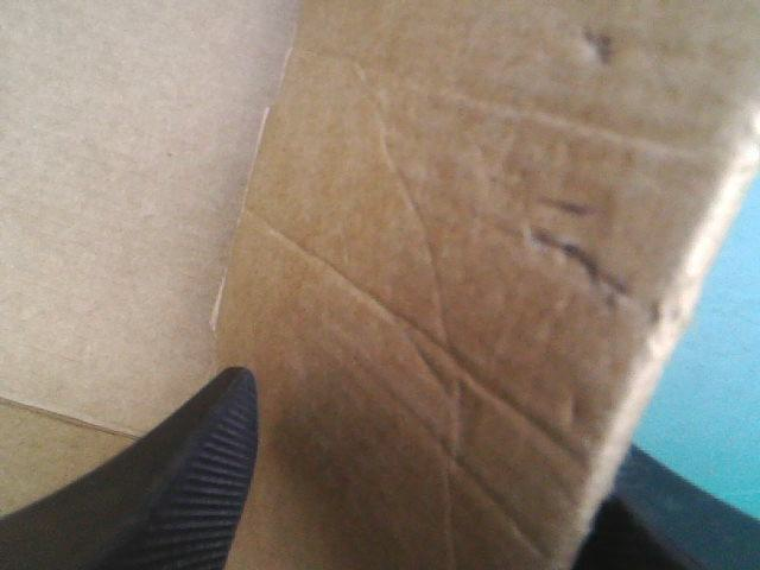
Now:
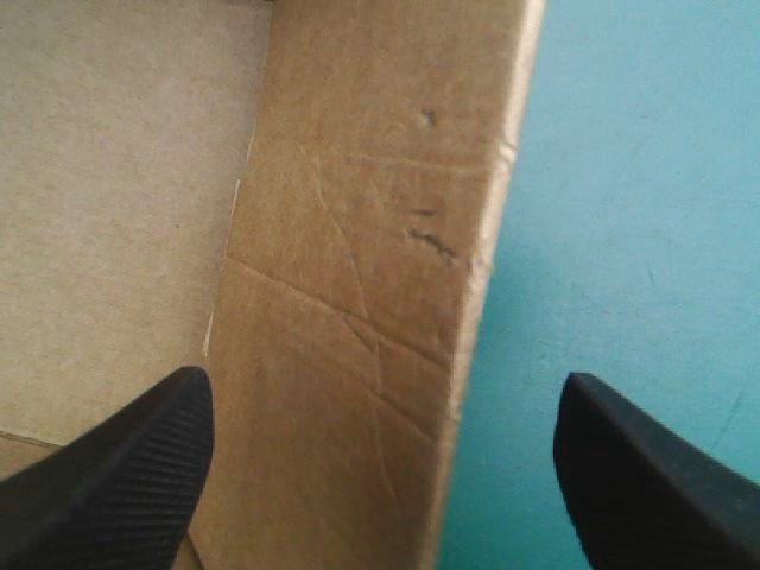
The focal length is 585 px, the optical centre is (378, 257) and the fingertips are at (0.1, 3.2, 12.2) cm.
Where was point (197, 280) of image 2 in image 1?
[192, 226]
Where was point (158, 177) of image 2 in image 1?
[145, 87]
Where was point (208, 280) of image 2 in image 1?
[206, 227]
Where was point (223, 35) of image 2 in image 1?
out of view
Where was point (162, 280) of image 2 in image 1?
[148, 222]
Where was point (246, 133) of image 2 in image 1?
[268, 38]
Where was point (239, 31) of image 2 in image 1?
out of view
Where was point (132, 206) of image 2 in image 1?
[111, 122]
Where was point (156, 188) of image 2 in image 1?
[142, 101]
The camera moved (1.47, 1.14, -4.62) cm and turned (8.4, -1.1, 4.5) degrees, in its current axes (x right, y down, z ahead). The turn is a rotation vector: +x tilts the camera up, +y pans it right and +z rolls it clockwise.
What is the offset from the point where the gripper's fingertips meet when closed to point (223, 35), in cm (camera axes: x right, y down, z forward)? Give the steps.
Match in image 1: out of view, so can't triangulate
Depth by eye ≈ 19.3 cm
Right of the camera = (x − centre x) × depth ÷ focal length = (223 − 378) × 19.3 ÷ 585 = -5.1 cm
Down from the camera = (y − centre y) × depth ÷ focal length = (35 − 257) × 19.3 ÷ 585 = -7.3 cm
From the fingertips = (right, down, depth) − fingertips = (-5.1, -7.3, 19.3) − (0.1, 3.2, 12.2) = (-5.2, -10.5, 7.1) cm
Between the fingers? no
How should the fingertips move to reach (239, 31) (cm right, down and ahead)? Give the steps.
Match in image 1: out of view, so can't triangulate
Depth by eye ≈ 19.3 cm
Right of the camera = (x − centre x) × depth ÷ focal length = (239 − 378) × 19.3 ÷ 585 = -4.6 cm
Down from the camera = (y − centre y) × depth ÷ focal length = (31 − 257) × 19.3 ÷ 585 = -7.5 cm
From the fingertips = (right, down, depth) − fingertips = (-4.6, -7.5, 19.3) − (0.1, 3.2, 12.2) = (-4.7, -10.7, 7.1) cm
Between the fingers? no
